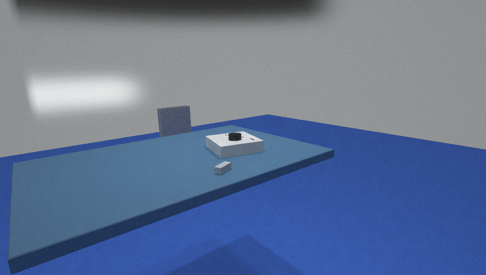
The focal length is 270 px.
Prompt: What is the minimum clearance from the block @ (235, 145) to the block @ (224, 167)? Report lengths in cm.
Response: 8.6cm

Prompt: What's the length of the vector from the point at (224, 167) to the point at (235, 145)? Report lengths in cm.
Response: 15.0cm

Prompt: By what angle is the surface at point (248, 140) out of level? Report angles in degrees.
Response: 2 deg

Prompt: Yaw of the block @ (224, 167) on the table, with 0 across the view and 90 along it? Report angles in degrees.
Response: 60 deg

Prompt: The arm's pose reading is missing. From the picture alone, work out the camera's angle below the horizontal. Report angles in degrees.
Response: 14 deg

